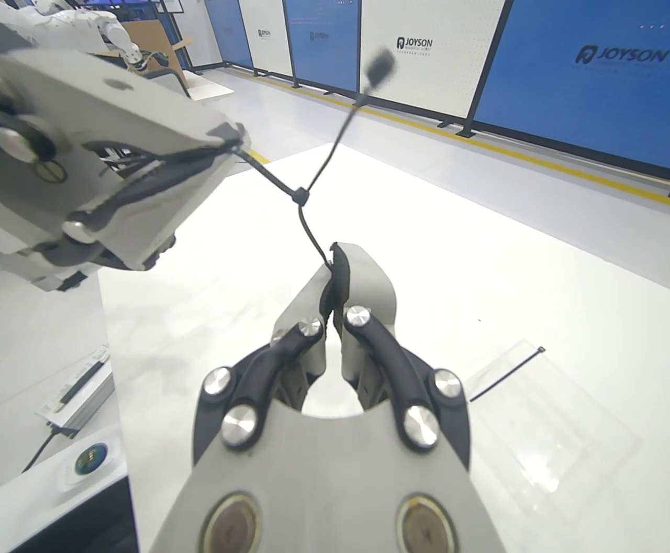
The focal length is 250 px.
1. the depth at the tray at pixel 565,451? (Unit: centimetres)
20
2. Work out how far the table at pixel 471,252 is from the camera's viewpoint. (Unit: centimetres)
36
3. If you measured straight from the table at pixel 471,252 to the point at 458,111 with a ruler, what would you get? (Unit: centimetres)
237
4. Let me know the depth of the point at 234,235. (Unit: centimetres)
40
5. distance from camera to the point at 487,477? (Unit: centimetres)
19
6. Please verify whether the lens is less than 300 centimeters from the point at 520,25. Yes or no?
yes
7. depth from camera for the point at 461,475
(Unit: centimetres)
5
